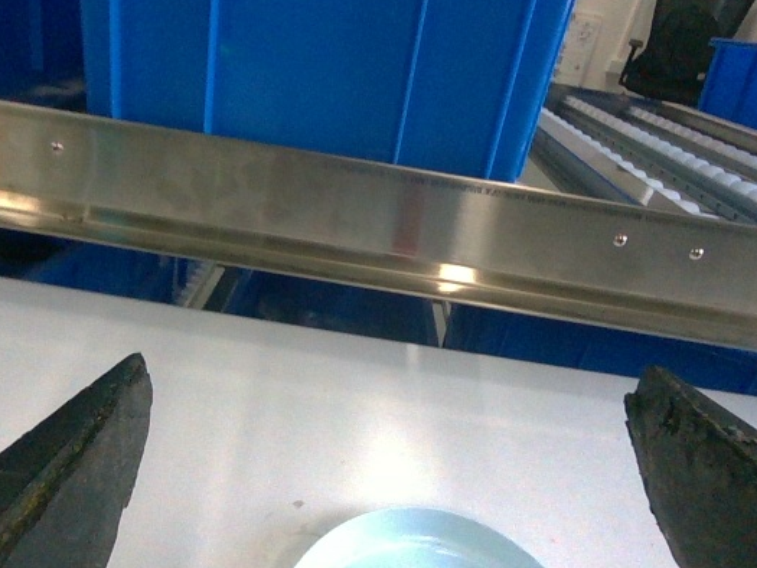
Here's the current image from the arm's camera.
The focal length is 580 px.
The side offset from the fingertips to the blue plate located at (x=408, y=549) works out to 3 centimeters to the right.
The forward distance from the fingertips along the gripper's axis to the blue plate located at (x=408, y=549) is 13 centimeters.
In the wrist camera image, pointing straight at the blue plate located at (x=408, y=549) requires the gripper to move down.
